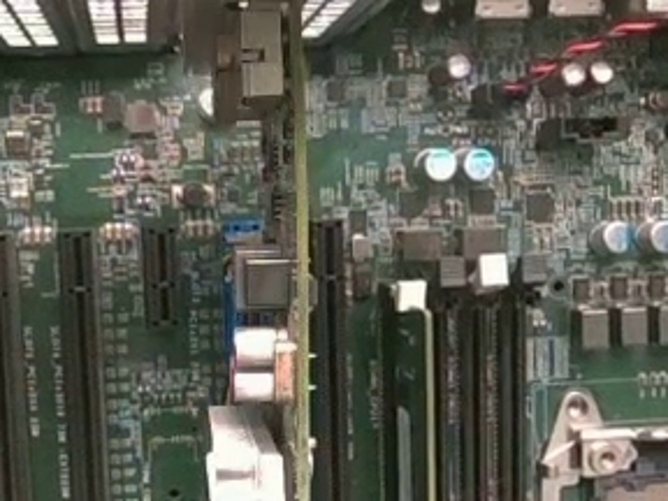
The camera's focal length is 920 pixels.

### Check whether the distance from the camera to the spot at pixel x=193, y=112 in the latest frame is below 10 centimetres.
No.

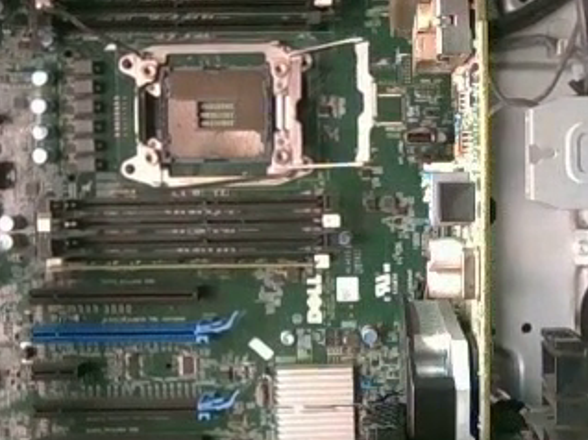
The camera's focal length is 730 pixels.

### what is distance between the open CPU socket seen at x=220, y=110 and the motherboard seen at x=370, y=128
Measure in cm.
8.1 centimetres.

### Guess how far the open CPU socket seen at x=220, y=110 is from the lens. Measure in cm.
39.9 centimetres.

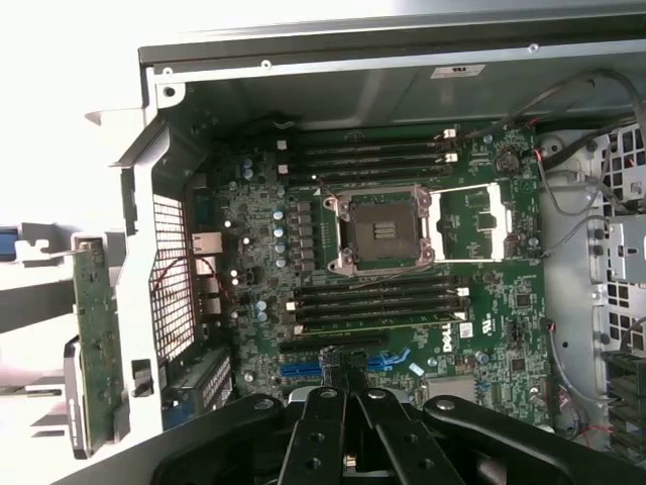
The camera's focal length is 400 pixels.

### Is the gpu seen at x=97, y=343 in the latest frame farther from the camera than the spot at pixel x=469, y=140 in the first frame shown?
Yes.

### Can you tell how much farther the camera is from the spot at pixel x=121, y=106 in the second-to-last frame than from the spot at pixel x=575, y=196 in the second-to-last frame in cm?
10.7 centimetres.

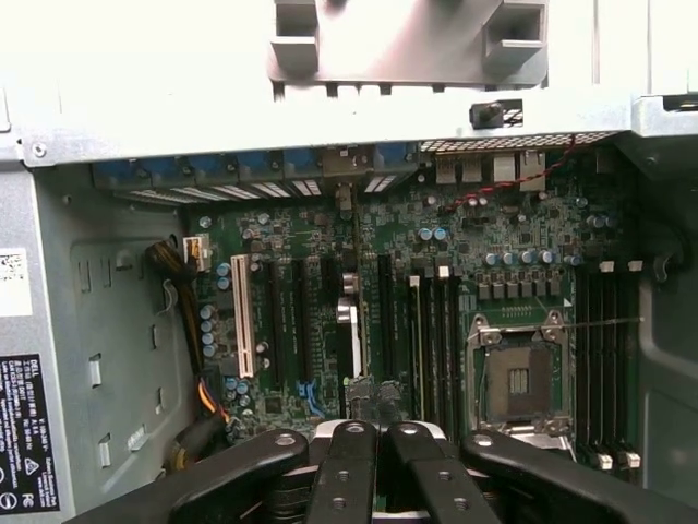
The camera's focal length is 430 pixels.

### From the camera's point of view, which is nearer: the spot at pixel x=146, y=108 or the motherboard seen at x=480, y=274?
The spot at pixel x=146, y=108.

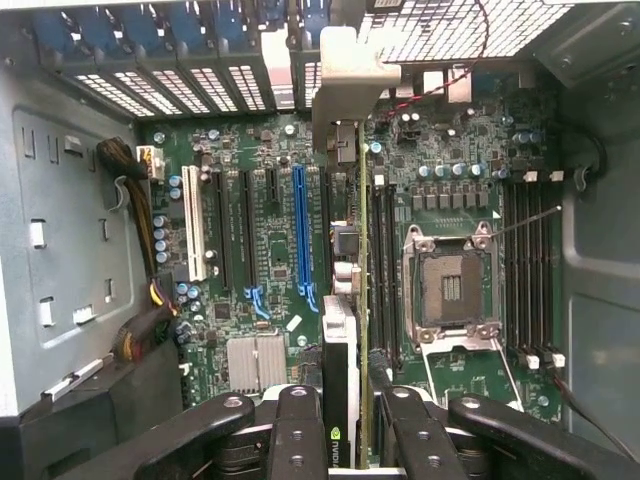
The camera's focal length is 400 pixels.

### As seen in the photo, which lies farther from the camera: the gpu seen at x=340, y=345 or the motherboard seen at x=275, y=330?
The motherboard.

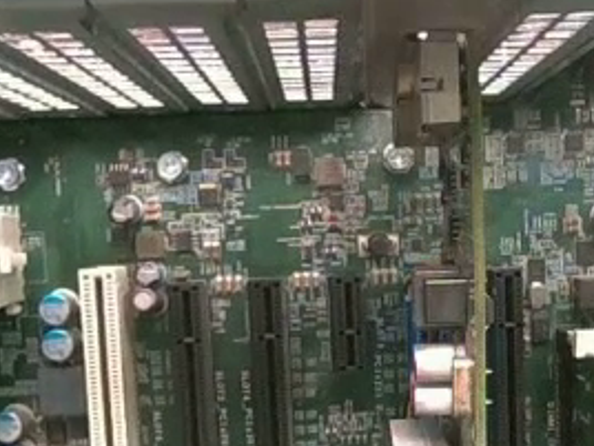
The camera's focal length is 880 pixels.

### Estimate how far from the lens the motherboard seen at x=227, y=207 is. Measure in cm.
23.1 centimetres.

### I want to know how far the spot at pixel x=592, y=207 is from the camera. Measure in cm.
22.7 centimetres.

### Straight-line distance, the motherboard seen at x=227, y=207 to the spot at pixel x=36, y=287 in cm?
5.3 centimetres.

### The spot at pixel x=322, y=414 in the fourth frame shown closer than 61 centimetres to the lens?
Yes.

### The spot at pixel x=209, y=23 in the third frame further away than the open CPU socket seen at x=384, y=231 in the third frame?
No.

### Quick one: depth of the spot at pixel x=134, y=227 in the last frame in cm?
23.2 centimetres.

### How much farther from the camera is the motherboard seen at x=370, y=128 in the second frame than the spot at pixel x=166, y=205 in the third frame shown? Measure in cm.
11.2 centimetres.

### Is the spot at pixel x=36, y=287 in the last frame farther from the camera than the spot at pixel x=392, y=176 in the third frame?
No.

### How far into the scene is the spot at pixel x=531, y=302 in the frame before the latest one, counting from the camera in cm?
31.3 centimetres.

